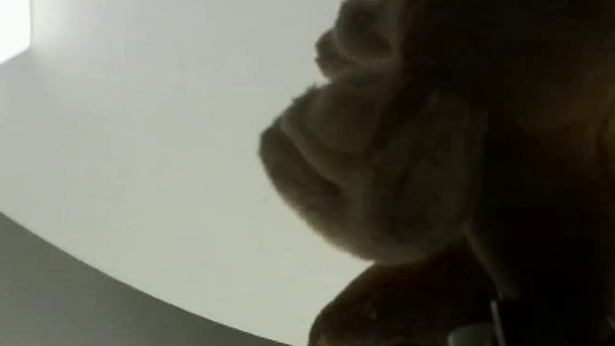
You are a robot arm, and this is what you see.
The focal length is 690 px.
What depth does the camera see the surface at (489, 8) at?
4.5 inches
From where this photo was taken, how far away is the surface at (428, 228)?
5.1 inches
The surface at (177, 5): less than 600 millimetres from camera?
Yep
